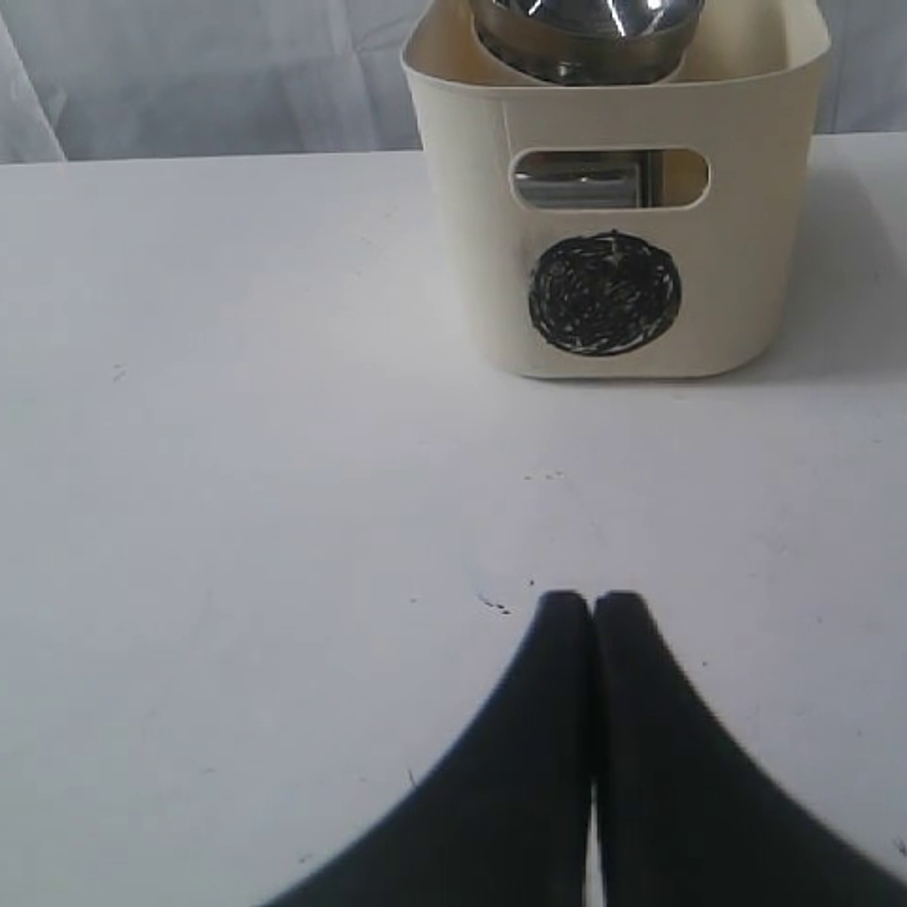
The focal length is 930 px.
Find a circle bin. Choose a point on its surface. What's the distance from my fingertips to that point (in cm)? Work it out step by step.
Where the fingertips would meet: at (592, 659), depth ≈ 12.0 cm
Circle bin: at (639, 282), depth ≈ 40.2 cm
Forward = object depth - fingertip depth = 40.2 - 12.0 = 28.2 cm
Right of the fingertips ≈ 2.5 cm
Down from the fingertips ≈ -8.8 cm
Straight-line distance = sqrt(forward^2 + right^2 + down^2) = sqrt(28.2^2 + 2.5^2 + (-8.8)^2) = 29.6 cm
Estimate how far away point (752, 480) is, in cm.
38.0
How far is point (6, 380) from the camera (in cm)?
46.4
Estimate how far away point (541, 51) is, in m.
0.44
